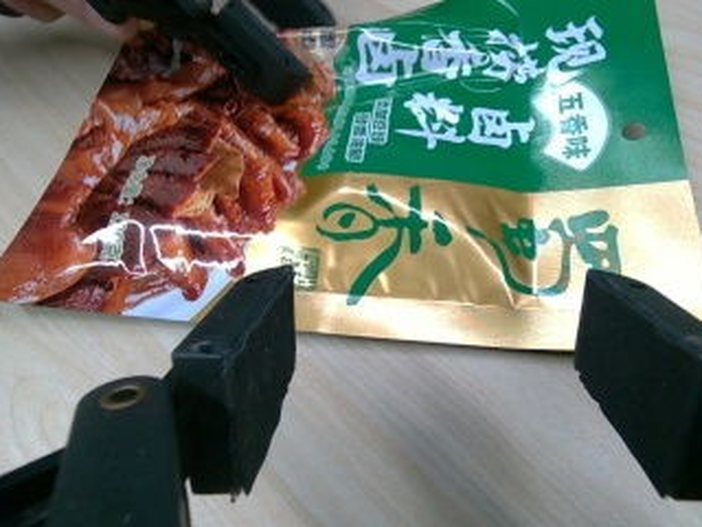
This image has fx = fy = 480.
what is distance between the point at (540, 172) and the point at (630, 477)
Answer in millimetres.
106
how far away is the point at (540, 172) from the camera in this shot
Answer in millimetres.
174
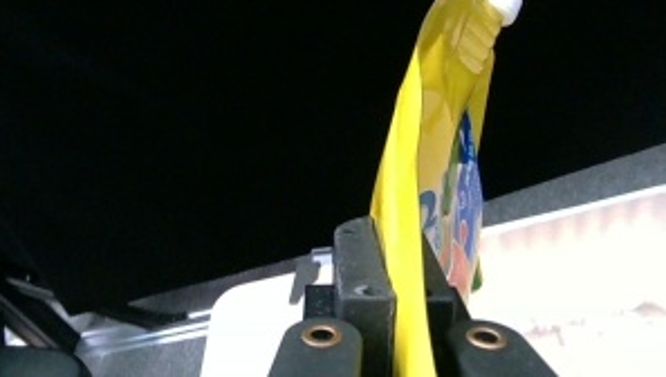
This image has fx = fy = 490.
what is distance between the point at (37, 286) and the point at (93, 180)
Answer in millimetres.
412
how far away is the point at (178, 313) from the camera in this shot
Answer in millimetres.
1317
